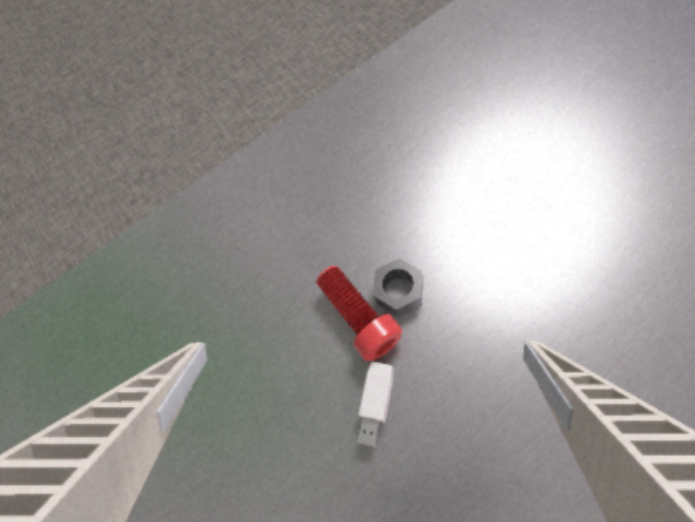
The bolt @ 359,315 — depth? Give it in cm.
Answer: About 24.0 centimeters.
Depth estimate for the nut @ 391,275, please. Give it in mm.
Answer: About 258 millimeters.
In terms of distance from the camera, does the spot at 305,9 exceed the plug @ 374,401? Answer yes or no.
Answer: Yes.
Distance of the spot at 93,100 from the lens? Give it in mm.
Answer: About 1677 millimeters.
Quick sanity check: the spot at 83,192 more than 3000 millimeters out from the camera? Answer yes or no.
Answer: No.
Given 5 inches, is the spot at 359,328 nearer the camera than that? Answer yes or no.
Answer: No.
